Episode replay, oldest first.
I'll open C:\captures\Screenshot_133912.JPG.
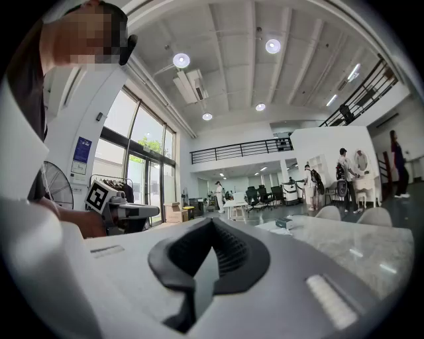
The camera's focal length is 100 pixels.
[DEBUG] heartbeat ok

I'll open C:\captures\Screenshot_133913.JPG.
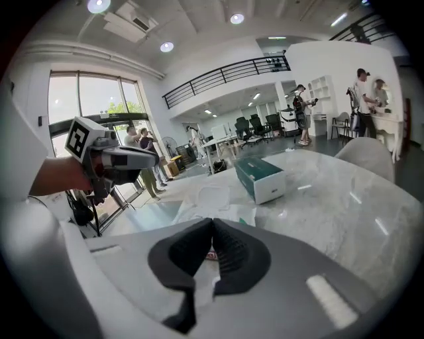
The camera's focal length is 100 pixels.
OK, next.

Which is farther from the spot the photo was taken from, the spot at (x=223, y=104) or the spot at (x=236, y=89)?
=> spot at (x=223, y=104)
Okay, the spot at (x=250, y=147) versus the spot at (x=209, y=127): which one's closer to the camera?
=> spot at (x=250, y=147)
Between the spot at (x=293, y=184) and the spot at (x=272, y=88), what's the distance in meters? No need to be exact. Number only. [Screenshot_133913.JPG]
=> 5.8
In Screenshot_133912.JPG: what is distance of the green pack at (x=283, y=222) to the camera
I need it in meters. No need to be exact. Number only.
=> 0.7
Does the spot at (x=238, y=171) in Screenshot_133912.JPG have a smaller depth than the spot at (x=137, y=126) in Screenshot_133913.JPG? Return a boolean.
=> false
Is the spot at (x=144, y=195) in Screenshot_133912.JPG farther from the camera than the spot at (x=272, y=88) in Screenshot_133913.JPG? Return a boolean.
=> false
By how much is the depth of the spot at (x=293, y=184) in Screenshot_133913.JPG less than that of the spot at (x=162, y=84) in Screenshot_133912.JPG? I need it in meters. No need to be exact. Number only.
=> 2.9
